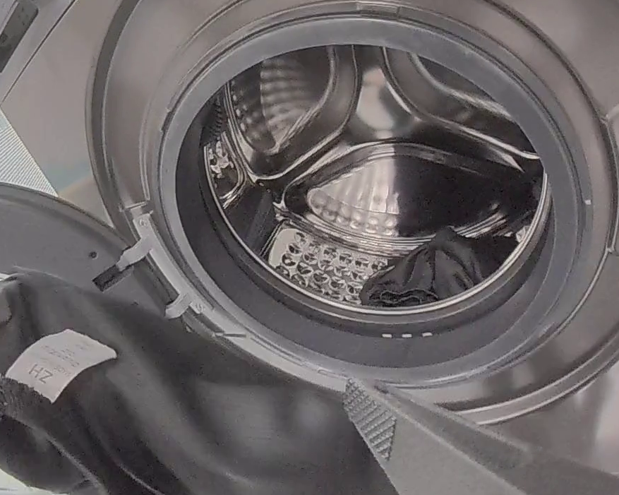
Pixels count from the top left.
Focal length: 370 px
depth to the surface at (42,302): 103mm
distance from camera to the surface at (112,40): 209mm
the surface at (441,39) range from camera: 171mm
farther from lens, the surface at (349,13) or the surface at (253,309): The surface at (253,309)
the surface at (112,40) distance from the surface at (253,309): 288mm
depth at the surface at (99,71): 227mm
